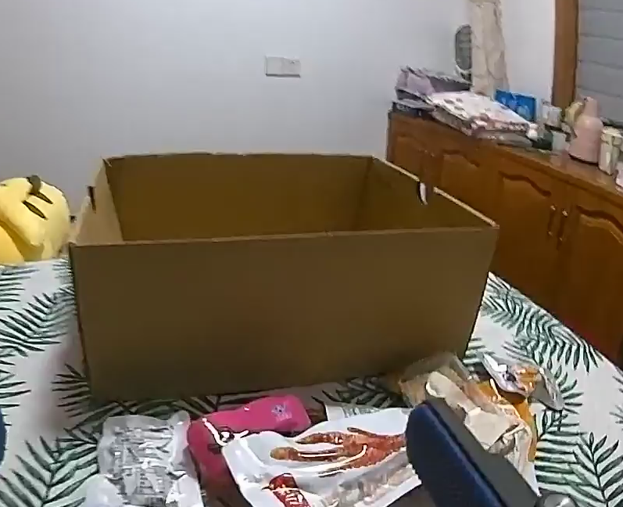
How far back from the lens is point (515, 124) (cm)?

Approximately 182.4 centimeters

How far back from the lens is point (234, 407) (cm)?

Approximately 32.2 centimeters

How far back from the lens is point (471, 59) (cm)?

Approximately 208.5 centimeters

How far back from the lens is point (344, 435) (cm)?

Approximately 25.7 centimeters

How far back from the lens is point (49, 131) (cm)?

Approximately 181.4 centimeters

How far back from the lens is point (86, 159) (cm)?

Approximately 193.5 centimeters

